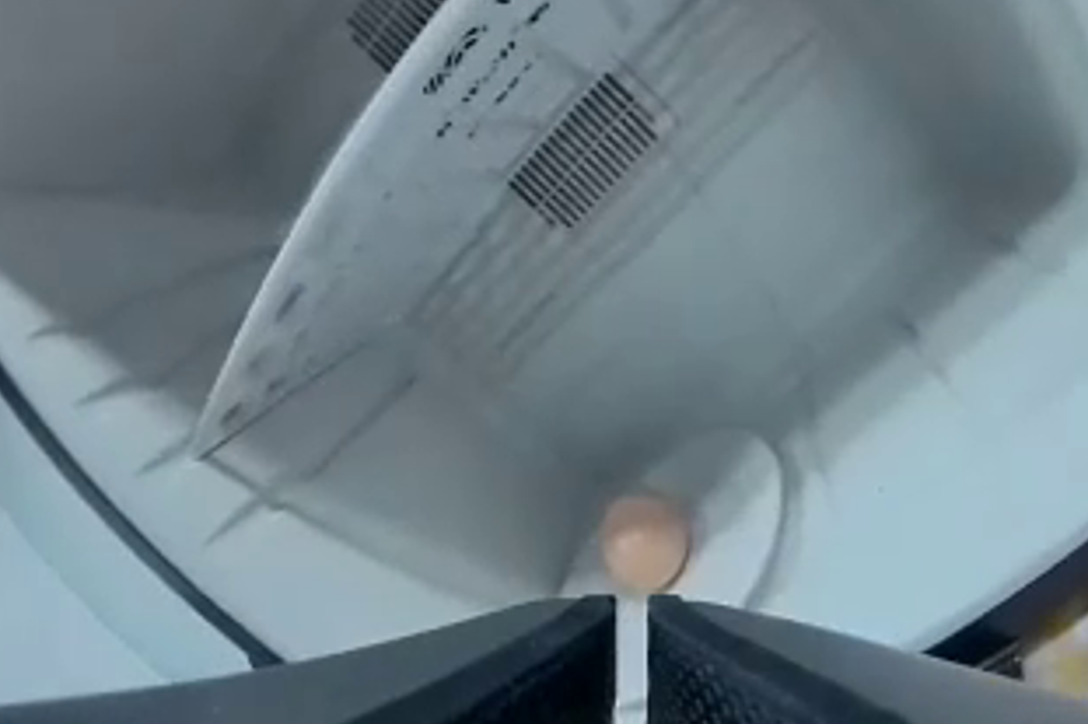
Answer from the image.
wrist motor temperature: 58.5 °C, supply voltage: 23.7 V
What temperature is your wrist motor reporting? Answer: My wrist motor is reporting 58.5 °C.
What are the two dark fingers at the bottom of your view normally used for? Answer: They are used for gripping and holding things.
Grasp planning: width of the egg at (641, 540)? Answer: 4.1 centimetres
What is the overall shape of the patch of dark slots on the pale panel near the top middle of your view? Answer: Roughly rectangular
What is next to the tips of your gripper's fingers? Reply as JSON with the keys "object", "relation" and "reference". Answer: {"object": "round peach-coloured object", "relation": "next to", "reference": "gripper fingertips"}
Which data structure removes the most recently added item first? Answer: A stack
